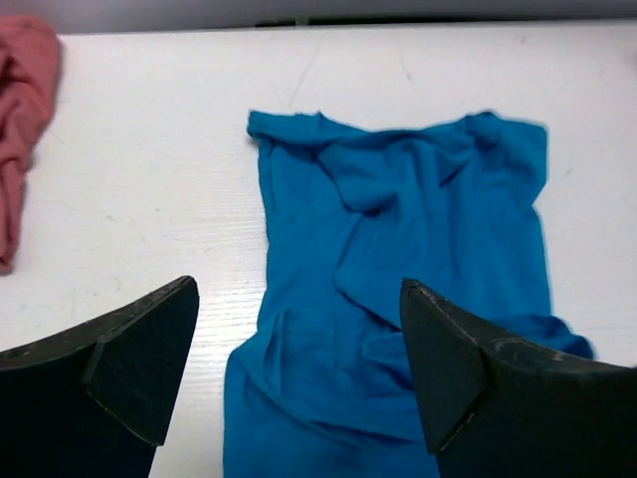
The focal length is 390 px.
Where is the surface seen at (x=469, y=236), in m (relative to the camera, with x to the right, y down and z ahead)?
(0.117, -0.005, 0.287)

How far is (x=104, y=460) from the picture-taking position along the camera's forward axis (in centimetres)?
8.5

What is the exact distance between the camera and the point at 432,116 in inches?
13.95

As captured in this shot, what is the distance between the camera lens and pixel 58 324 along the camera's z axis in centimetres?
27.6

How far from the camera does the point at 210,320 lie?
28.0cm

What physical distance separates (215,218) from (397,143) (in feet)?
0.50

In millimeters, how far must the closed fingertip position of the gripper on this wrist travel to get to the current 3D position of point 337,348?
126

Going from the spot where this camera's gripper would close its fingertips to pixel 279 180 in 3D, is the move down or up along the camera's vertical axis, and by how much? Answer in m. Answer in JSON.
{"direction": "up", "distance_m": 0.065}

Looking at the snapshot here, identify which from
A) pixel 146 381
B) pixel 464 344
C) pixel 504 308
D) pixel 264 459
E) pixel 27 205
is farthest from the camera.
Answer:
pixel 27 205

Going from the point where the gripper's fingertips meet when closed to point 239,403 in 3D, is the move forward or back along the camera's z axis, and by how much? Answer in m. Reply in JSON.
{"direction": "forward", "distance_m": 0.085}

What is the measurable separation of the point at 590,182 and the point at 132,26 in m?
0.46

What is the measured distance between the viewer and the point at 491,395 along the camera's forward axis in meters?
0.07

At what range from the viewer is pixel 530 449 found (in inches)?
2.47

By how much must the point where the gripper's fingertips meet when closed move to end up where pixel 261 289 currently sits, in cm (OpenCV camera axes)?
(-3.1, 1.8, 14.0)

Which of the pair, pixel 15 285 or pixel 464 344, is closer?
pixel 464 344

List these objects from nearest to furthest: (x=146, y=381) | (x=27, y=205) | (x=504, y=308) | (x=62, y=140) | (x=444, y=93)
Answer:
(x=146, y=381), (x=504, y=308), (x=27, y=205), (x=62, y=140), (x=444, y=93)

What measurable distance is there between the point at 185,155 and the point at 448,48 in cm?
27.6

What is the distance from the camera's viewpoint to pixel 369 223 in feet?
0.95

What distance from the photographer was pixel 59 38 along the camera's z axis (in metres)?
0.38

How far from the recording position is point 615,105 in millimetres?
365

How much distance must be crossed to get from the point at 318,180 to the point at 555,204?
20.0cm

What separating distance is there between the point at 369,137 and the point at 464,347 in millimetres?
234

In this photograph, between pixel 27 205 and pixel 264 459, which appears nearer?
pixel 264 459

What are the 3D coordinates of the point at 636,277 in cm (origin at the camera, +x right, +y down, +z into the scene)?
(25.4, 2.7, 30.2)

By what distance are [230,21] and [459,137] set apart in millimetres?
272

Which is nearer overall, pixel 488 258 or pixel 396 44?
pixel 488 258

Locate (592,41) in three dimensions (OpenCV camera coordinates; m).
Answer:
(0.288, -0.206, 0.395)
